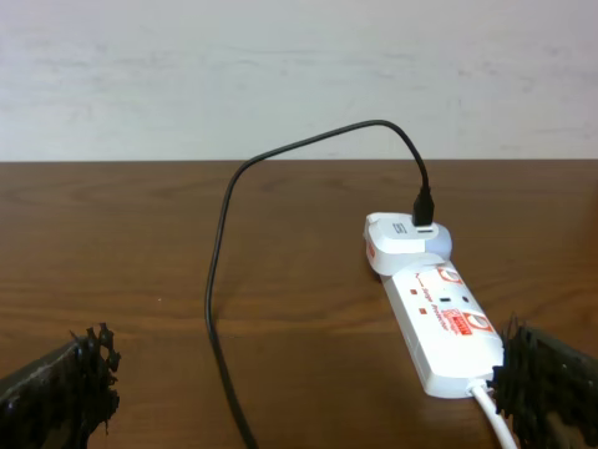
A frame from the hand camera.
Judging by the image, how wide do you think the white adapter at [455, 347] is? Around 6.4 centimeters across.
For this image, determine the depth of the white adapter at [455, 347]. Roughly 27.9 centimeters.
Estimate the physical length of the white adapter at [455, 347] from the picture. Maybe 15.3 centimeters.
